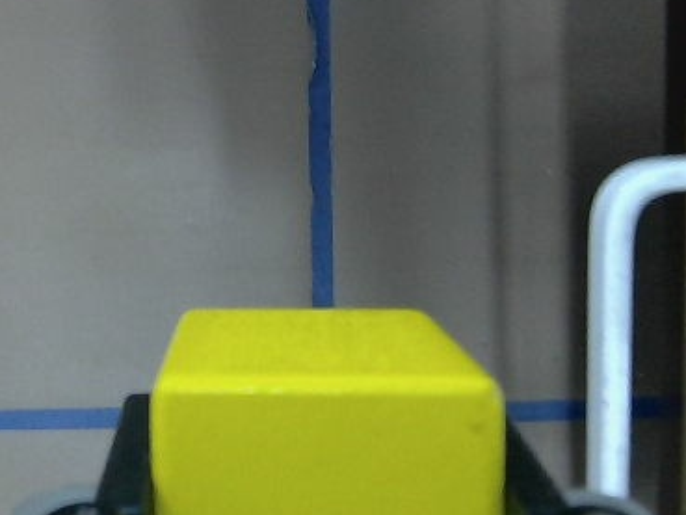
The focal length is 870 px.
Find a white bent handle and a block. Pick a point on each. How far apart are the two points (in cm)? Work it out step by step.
White bent handle: at (638, 183), depth ≈ 24.2 cm
Block: at (328, 443), depth ≈ 12.6 cm
Gap across the image ≈ 10.4 cm
Depth gap = 24.2 − 12.6 = 11.6 cm
Distance = √(gap across the image² + depth gap²) = √(10.4² + 11.6²) = 15.6 cm
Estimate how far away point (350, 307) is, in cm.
40.9
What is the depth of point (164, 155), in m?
0.402
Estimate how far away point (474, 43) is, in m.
0.391
